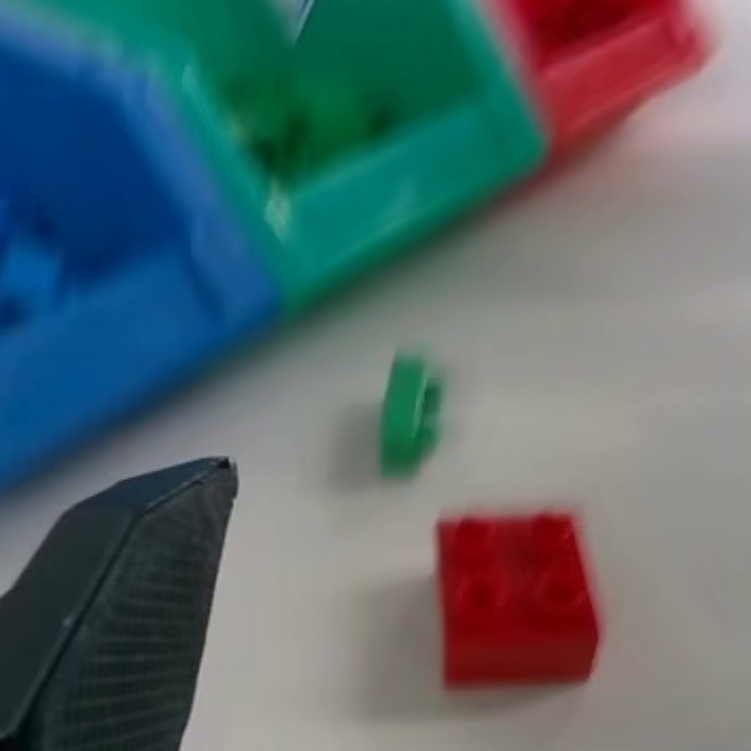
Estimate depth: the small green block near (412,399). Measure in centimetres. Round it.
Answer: 22 cm
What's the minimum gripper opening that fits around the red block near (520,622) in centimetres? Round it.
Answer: 3 cm
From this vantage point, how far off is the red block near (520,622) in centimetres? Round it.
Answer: 17 cm
